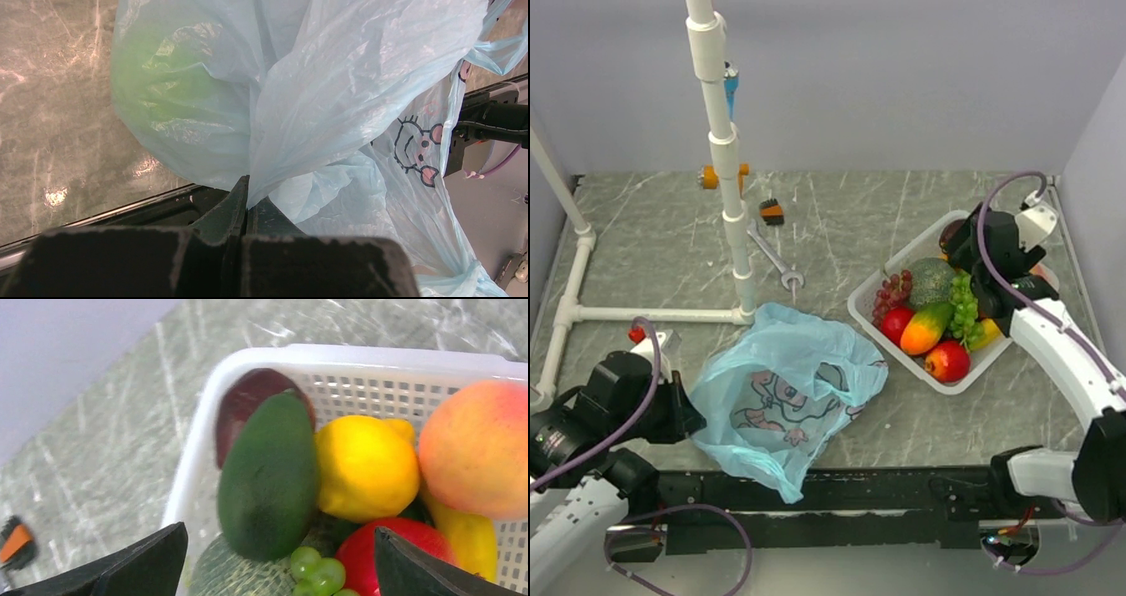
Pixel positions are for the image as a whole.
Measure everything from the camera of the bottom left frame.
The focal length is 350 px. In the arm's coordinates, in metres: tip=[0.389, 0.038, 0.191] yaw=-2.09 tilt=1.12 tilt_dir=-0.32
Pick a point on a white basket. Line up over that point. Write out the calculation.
White basket: at (393, 356)
Spot straight below the gripper: (339, 544)
Error right in the picture ≈ 0.047 m
Error up in the picture ≈ 0.119 m
Picture right, in the arm's axes = (cos(yaw), sin(yaw)) = (cos(-2.09), sin(-2.09)) = (-0.496, -0.868)
Picture up, in the arm's axes = (-sin(yaw), cos(yaw)) = (0.868, -0.496)
Move = error right × picture right + error up × picture up = 0.047 × (-0.496, -0.868) + 0.119 × (0.868, -0.496) = (0.080, -0.100) m
Goal = tip + move = (0.389, 0.038) + (0.080, -0.100) = (0.469, -0.062) m
Distance to move = √(0.080² + (-0.100)²) = 0.128 m
Lined up before moving (within 0.02 m)? 0.128 ≥ 0.02, so no
